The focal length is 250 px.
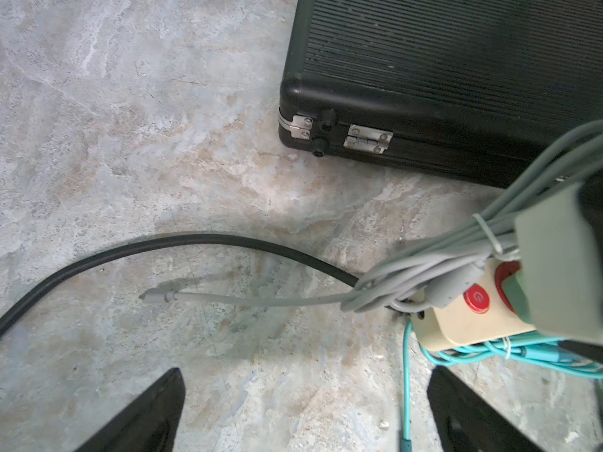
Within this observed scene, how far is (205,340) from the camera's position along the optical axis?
0.553 ft

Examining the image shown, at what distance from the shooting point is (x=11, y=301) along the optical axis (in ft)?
0.55

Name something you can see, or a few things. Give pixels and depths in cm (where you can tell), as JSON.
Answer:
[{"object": "black cable", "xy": [67, 270]}, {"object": "black case", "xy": [459, 78], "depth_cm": 18.6}]

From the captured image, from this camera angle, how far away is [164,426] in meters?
0.08

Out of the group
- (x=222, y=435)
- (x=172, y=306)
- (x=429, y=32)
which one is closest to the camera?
(x=222, y=435)

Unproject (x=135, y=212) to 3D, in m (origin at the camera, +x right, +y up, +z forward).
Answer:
(-0.125, 0.010, 0.194)

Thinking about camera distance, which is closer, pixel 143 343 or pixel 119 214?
pixel 143 343

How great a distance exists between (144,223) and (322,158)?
15.0 centimetres

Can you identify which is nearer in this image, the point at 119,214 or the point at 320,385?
the point at 320,385

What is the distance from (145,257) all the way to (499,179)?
0.939ft

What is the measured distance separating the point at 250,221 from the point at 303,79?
0.334ft

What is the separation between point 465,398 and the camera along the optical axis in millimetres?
73

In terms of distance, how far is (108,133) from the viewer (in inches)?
8.47

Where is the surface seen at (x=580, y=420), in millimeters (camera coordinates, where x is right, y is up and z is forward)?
(197, -128, 171)

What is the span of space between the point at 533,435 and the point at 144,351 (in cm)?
26.5

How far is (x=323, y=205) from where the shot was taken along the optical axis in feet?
0.69

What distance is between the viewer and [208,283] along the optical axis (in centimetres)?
18.1

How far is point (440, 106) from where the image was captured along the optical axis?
0.575 feet
